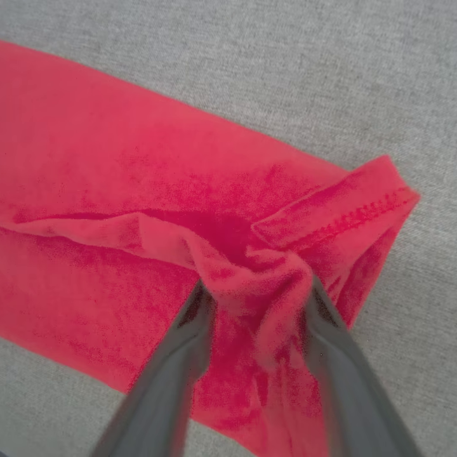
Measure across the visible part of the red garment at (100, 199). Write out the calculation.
True size ≈ 14.1 cm
Opposite edges: (52, 358), (135, 86)
Apparent size = √((135 - 52)² + (358 - 86)²) = 284 px
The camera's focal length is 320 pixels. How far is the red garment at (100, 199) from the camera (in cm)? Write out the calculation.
Depth = focal length × true size / apparent size = 320 × 14.1 / 284 = 15.9 cm
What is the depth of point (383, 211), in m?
0.122
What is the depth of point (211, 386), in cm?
13.9
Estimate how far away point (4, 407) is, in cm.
17.0
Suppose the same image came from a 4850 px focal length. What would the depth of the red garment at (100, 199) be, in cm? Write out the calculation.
Depth = focal length × true size / apparent size = 4850 × 14.1 / 284 = 240.8 cm
